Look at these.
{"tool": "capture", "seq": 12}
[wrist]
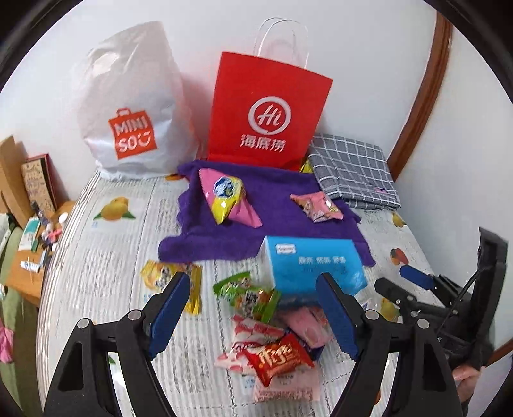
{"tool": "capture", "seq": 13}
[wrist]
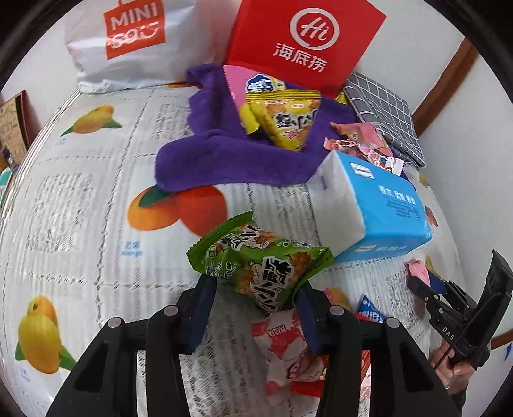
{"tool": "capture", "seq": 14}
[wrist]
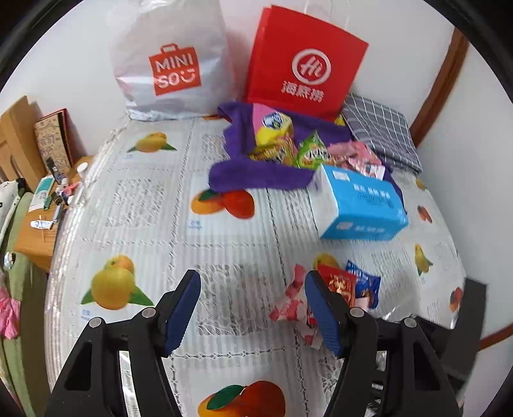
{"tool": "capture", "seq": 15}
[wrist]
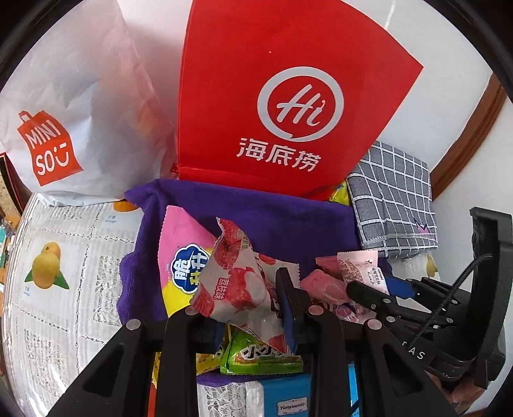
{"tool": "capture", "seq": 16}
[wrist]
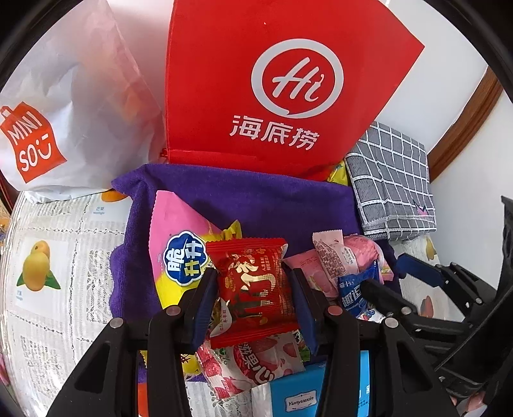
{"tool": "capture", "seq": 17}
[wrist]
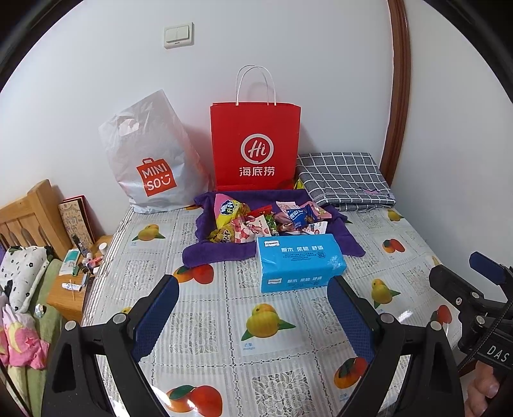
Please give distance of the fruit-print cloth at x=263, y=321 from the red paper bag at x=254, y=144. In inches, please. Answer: 15.8 inches.
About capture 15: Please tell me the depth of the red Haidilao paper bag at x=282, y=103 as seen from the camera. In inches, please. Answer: 6.1 inches.
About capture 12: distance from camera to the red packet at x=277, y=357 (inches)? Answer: 7.0 inches.
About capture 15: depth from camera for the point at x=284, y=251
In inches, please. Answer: 9.7 inches.
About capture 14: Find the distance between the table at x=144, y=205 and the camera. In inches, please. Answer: 8.9 inches.
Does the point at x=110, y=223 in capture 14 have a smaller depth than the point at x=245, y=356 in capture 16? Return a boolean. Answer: False
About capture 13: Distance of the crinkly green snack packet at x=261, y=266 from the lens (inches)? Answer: 3.8 inches.
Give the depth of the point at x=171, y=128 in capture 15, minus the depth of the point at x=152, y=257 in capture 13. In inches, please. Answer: 3.9 inches.
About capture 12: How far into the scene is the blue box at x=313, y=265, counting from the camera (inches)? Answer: 9.8 inches.
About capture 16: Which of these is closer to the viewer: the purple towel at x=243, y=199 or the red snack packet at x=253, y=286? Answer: The red snack packet.
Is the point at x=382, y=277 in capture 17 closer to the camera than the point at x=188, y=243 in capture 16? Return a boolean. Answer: False
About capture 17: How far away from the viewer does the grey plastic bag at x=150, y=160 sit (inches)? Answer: 16.4 inches.
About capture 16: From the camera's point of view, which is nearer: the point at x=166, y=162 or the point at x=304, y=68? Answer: The point at x=304, y=68.
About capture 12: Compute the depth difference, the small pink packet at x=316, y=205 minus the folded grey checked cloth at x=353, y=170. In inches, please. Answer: -5.2 inches.
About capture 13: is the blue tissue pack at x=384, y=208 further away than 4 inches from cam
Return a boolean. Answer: True
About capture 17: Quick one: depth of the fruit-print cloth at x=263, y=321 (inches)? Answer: 11.5 inches.
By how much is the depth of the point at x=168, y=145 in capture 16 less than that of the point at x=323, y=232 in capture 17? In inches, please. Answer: 8.3 inches.
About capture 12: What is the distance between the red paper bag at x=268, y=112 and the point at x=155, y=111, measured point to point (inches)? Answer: 8.3 inches.
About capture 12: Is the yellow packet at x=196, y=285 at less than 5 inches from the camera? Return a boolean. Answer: False
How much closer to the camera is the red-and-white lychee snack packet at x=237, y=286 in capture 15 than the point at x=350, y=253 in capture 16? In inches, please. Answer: 4.4 inches.
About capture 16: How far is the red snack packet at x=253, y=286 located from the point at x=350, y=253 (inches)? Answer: 5.4 inches.
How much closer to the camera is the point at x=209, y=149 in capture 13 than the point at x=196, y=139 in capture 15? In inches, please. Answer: 1.6 inches.
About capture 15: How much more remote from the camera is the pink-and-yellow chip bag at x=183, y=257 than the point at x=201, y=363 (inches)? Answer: 1.4 inches.
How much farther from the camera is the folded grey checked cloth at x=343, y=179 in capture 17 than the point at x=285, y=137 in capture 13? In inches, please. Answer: 16.2 inches.
